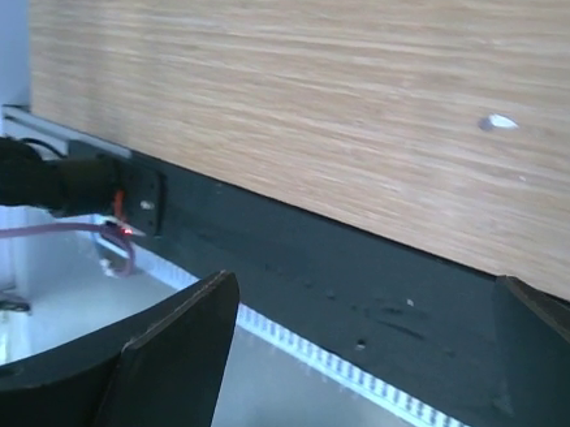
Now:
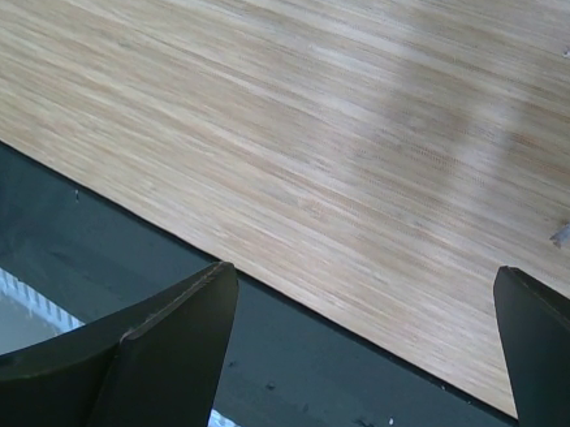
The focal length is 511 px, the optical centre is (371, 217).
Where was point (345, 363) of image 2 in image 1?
[378, 261]
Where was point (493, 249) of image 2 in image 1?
[452, 147]
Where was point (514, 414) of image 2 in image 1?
[483, 268]
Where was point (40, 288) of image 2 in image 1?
[187, 266]
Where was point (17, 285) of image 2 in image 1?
[172, 269]
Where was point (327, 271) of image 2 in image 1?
[364, 194]
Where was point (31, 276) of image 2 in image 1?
[183, 258]
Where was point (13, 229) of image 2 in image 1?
[176, 226]
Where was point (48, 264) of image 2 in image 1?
[194, 246]
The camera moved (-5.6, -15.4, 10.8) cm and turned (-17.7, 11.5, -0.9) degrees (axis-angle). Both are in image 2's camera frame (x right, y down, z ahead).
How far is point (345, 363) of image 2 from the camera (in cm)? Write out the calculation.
Same point in image 1: (378, 261)
Lens distortion: small
With the camera's turn undone = (378, 261) rotated by (17.7, -11.5, 0.9) degrees = (273, 99)
Disparity in y = 99 - 363 = -264 px
Pixels from centre = 99 - 217 = -118 px
Depth = (focal length * move down - pixels from centre * move ahead) / disparity = (511 * (-15.4) - (-118) * 10.8) / (-264) = (-7869.4 - (-1274.4)) / (-264) = -6595 / (-264) = 25.0 cm
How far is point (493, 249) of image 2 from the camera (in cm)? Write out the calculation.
Same point in image 1: (452, 147)
Lens distortion: small
With the camera's turn undone = (452, 147) rotated by (17.7, -11.5, 0.9) degrees = (353, -25)
Disparity in y = -25 - 249 = -274 px
Pixels from centre = -25 - 217 = -242 px
Depth = (focal length * move down - pixels from centre * move ahead) / disparity = (511 * (-15.4) - (-242) * 10.8) / (-274) = (-7869.4 - (-2613.6)) / (-274) = -5255.8 / (-274) = 19.2 cm
